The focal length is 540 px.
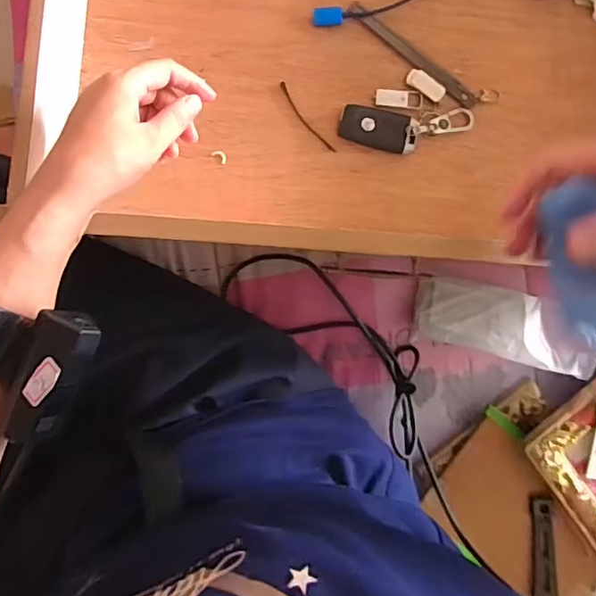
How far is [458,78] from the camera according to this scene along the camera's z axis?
51.4 centimetres

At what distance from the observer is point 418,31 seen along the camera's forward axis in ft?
1.635

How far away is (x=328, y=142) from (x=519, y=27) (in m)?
0.216

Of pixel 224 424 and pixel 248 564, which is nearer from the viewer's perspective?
pixel 248 564

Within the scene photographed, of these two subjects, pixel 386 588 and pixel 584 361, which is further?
pixel 584 361

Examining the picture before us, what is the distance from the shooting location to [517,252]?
36.8 cm

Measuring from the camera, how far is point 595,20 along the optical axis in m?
0.524

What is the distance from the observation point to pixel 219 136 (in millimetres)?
487

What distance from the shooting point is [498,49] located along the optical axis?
1.682ft

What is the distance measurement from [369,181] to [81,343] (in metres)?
0.325

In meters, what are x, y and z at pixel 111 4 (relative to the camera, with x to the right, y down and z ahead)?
(-0.174, -0.276, 0.443)

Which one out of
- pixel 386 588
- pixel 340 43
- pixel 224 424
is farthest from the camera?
pixel 340 43

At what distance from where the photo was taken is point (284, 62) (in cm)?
48.6

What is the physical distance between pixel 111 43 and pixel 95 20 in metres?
0.027

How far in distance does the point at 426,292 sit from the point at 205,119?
0.269 meters

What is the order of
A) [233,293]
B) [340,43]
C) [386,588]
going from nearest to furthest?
[386,588], [340,43], [233,293]

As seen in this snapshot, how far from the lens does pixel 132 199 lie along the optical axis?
473 mm

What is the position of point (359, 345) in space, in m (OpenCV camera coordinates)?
(0.054, 0.037, 0.564)

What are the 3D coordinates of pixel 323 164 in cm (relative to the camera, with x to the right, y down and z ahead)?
(2.2, -13.1, 50.7)

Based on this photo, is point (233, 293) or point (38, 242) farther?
point (233, 293)

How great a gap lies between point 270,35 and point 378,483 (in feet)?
1.272

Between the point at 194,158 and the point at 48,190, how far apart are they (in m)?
0.213

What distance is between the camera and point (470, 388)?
59.3cm
